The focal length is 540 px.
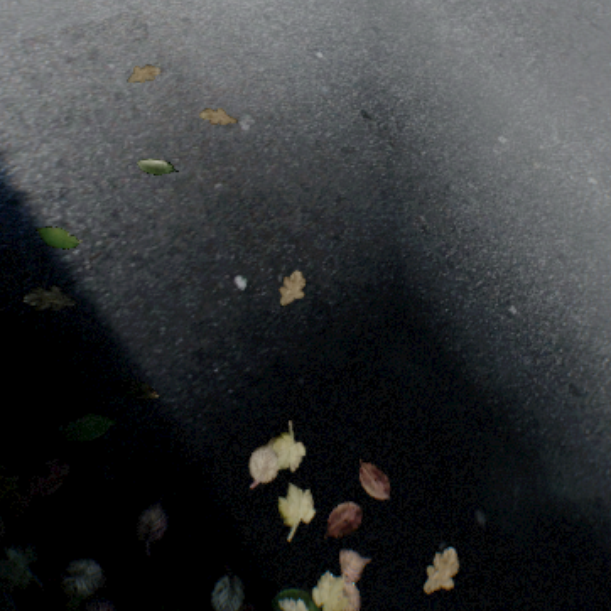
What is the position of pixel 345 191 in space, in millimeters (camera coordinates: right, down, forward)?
(214, -629, 2877)

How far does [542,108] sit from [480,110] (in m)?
0.54

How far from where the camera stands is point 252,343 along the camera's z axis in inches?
96.2

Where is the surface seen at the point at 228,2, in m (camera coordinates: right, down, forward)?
(-0.49, -1.91, 3.16)

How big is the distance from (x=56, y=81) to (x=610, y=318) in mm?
3246

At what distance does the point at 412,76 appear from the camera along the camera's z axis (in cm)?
336

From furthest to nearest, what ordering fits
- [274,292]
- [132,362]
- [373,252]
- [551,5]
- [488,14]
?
[551,5], [488,14], [373,252], [274,292], [132,362]

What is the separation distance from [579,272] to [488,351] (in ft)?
2.86

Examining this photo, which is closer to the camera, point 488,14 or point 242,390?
point 242,390

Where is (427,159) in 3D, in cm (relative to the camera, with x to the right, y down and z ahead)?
(73, -88, 313)

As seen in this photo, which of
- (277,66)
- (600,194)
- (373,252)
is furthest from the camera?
(600,194)

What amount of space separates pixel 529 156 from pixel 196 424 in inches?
103

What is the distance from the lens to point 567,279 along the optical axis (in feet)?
10.1

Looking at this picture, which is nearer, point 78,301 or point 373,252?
point 78,301

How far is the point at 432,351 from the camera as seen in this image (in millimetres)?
2672

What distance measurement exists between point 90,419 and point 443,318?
167 cm

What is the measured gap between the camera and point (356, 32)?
3376 mm

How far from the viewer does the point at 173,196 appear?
8.49 feet

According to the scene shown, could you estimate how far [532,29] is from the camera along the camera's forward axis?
3927 millimetres

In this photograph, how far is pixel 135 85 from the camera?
276cm

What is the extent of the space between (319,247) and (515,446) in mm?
1305

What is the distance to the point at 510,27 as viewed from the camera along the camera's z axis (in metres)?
3.86
